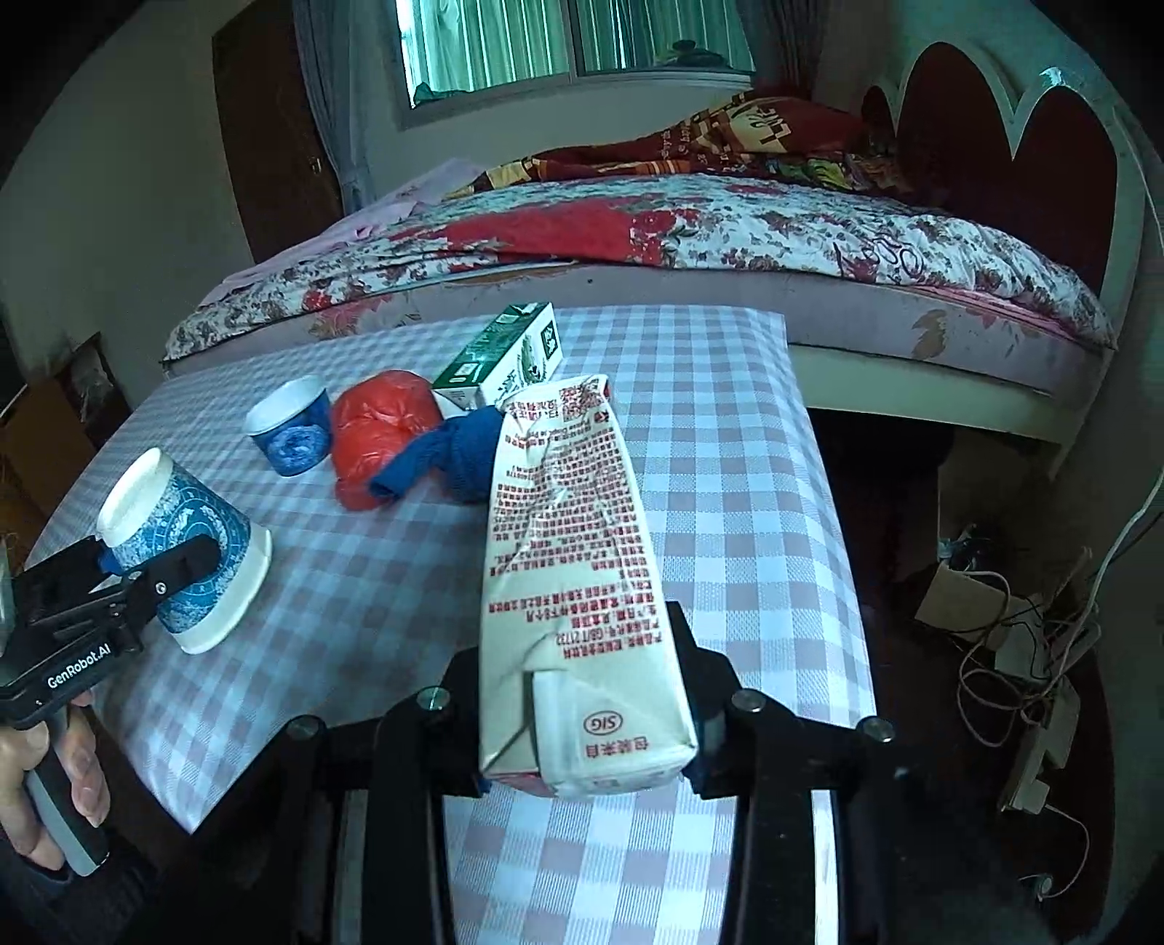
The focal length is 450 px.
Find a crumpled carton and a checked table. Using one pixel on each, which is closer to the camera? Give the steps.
Crumpled carton: at (568, 553), depth ≈ 9.4 cm
Checked table: at (728, 473), depth ≈ 24.2 cm
Depths: 9.4 < 24.2
Closer: crumpled carton
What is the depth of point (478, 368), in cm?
25.8
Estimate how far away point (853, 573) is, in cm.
66.5
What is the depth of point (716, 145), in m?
0.952
